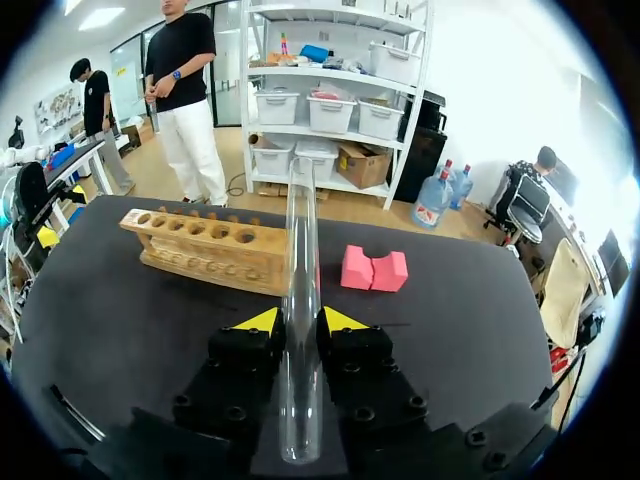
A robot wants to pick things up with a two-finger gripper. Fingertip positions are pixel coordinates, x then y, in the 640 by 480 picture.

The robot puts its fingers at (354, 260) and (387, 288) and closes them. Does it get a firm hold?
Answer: No

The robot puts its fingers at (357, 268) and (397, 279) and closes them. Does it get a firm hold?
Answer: No

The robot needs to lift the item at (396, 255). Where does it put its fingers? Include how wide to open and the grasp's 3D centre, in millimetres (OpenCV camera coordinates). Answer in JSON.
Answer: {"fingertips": [[369, 256], [371, 294]], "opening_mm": 63, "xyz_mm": [87, 57, 278]}

